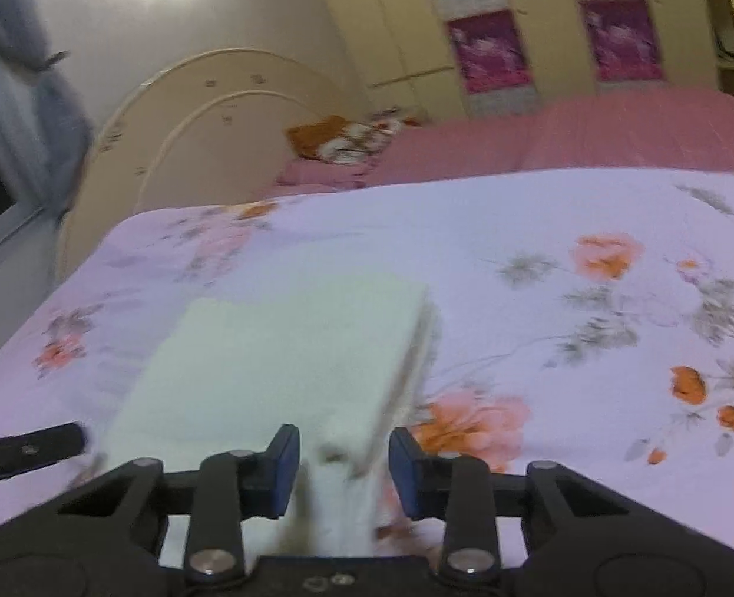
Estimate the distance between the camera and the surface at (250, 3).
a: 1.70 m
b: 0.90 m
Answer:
a
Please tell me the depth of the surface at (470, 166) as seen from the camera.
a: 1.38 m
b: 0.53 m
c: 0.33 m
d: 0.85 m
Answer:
a
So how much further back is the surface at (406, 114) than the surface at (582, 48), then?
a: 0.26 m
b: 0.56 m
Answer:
b
